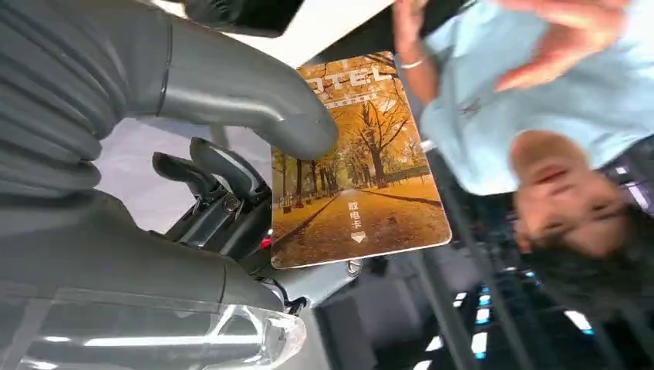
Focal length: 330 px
From the lens, the surface at (376, 45) is about 0.685 meters away.
